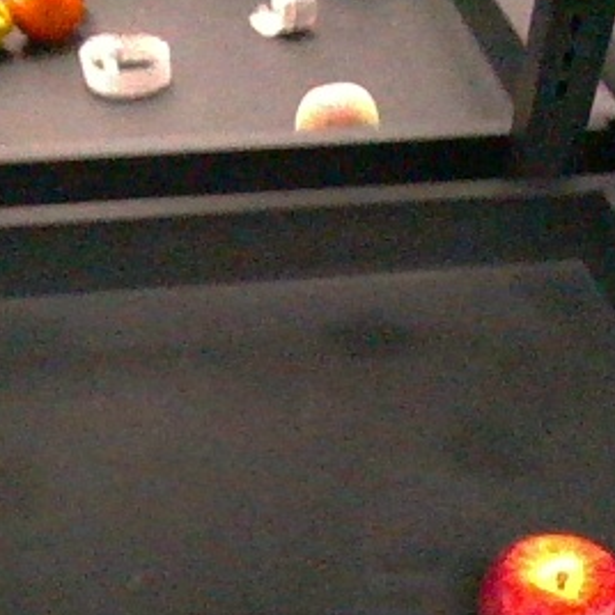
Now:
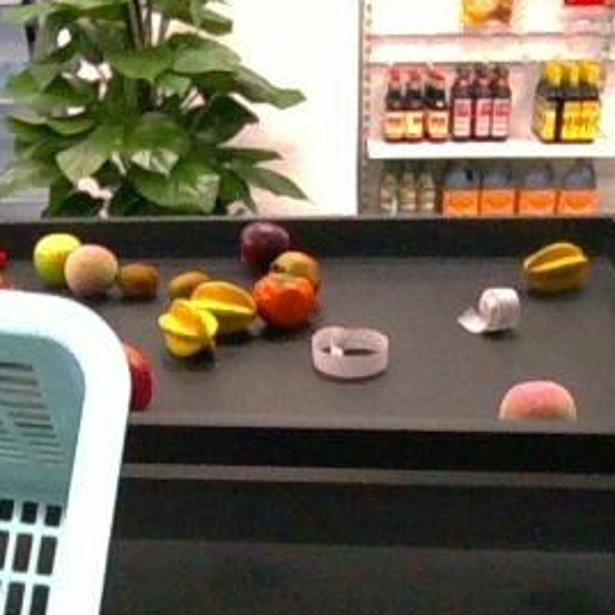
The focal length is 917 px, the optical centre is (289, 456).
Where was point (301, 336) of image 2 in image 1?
[68, 48]
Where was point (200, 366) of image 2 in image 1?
out of view
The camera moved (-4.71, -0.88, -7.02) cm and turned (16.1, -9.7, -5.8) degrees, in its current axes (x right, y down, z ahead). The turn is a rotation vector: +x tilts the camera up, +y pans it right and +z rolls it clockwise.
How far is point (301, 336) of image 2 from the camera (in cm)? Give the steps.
In image 1: (68, 48)
Lens distortion: small
Corrected for the turn = (68, 48) rotated by (-16.1, 9.7, 5.8) degrees = (264, 324)
Shift in x = 264 − 301 = -37 px
Pixels from centre = 264 − 289 = -25 px
Depth = (focal length × move right − pixels from centre × move ahead) ÷ shift = (917 × (-4.71) − (-25) × (-7.02)) ÷ (-37) = (-4319.07 − 175.5) ÷ (-37) = -4494.57 ÷ (-37) = 121.5 cm
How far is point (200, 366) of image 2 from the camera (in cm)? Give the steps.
In image 1: out of view, so can't triangulate
Depth ≈ 115.3 cm
